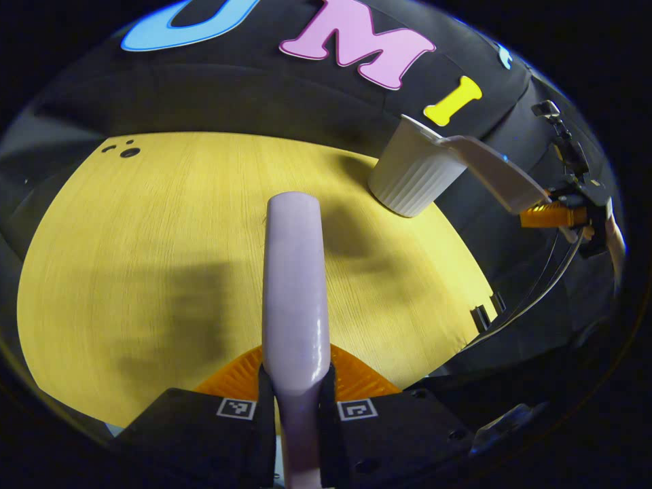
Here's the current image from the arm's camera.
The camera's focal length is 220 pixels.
If I'm looking through this camera, how far away is the point at 445,340 in meters? No need to be exact. Number only. Answer: 0.34
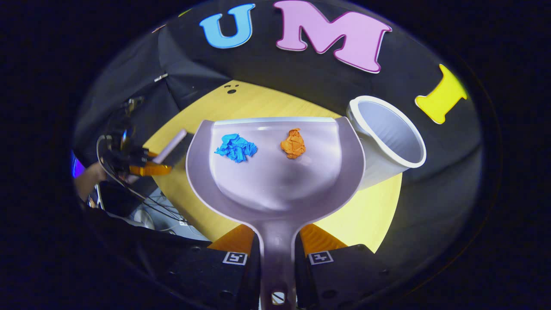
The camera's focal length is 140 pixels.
If I'm looking through this camera, how far away is the point at 292,155 in meters? No need to be exact. Number only. Answer: 0.18
